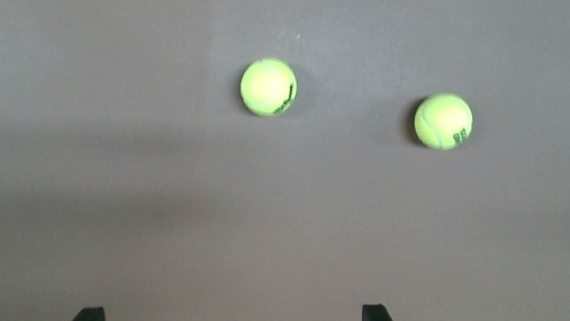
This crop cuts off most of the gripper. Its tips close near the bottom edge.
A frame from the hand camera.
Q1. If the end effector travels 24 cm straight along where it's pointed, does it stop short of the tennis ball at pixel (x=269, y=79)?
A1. yes

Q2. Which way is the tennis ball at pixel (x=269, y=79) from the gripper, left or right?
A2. right

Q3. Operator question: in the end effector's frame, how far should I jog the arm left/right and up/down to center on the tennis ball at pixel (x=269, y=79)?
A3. right: 2.1 cm, then up: 10.7 cm

